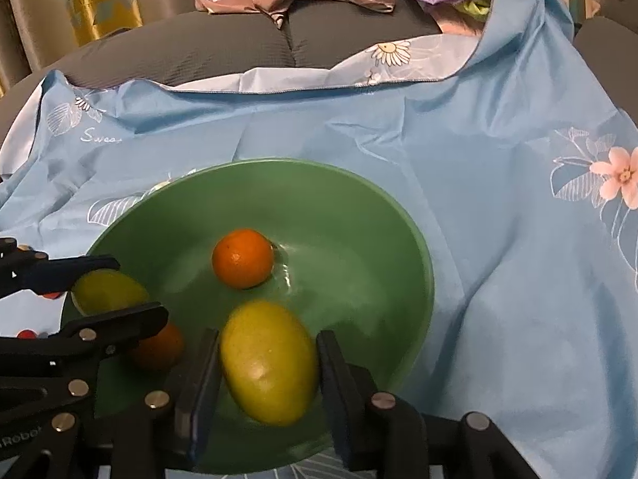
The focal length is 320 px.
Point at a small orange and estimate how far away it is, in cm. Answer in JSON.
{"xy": [242, 255], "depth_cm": 22.4}
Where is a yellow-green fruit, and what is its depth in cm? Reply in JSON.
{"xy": [268, 352], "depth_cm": 9.4}
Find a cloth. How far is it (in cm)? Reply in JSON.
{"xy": [529, 185], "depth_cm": 28.6}
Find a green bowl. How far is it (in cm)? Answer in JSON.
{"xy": [352, 269], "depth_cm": 22.6}
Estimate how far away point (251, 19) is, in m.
0.451
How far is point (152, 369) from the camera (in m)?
0.189
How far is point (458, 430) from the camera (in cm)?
6.5
